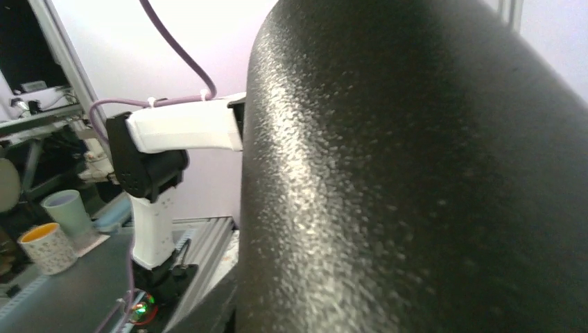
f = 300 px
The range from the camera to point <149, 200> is 45.2 cm.
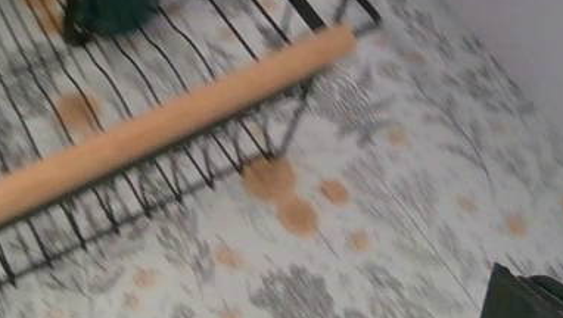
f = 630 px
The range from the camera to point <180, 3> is 60.8 cm.
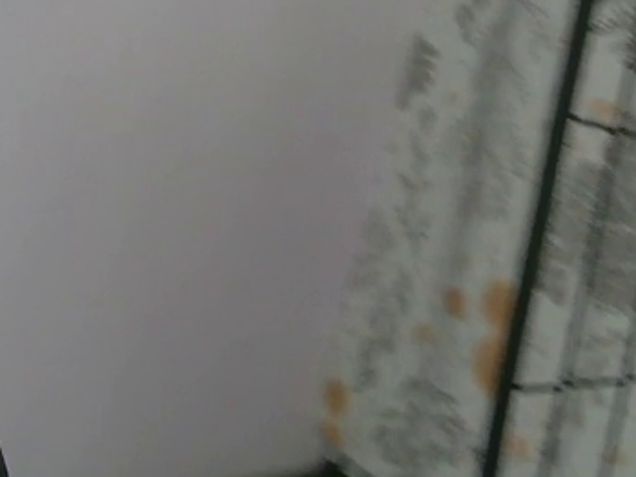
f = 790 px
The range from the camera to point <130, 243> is 49.7 cm.
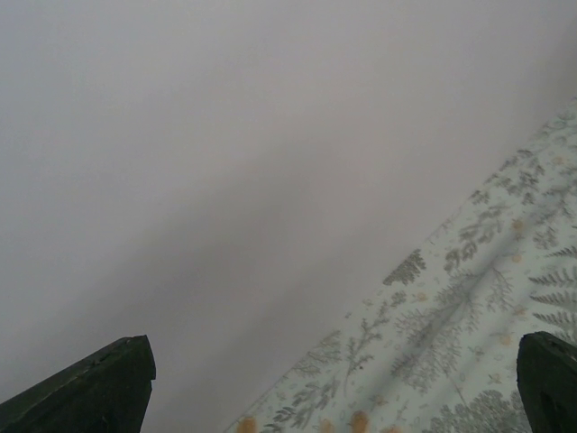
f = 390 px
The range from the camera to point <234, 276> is 36.8 cm.
